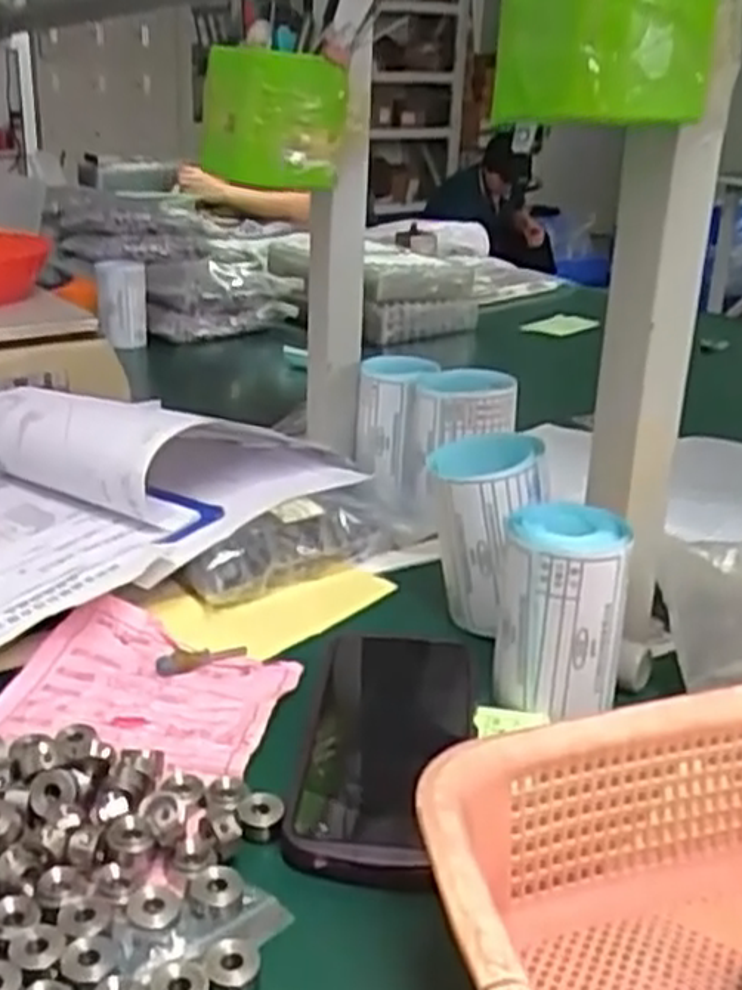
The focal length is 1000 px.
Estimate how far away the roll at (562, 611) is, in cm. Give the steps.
Edges: (573, 503), (551, 720)
Actual size: about 10.9 cm
Size in the image = sqrt((573 - 551)^2 + (720 - 503)^2) = 218 px
Depth = focal length * actual size / size in the image = 1000 * 10.9 / 218 = 50.0 cm
